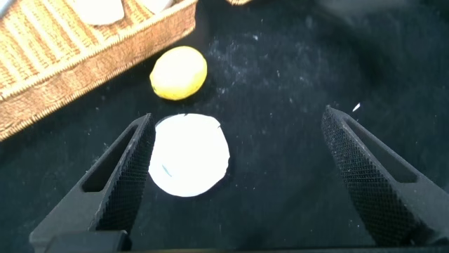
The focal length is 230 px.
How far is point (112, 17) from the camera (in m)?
0.33
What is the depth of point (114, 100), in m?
0.31
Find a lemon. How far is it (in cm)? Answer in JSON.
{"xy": [179, 72], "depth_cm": 29.0}
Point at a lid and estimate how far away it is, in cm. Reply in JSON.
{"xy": [190, 155], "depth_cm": 28.5}
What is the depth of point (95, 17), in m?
0.32
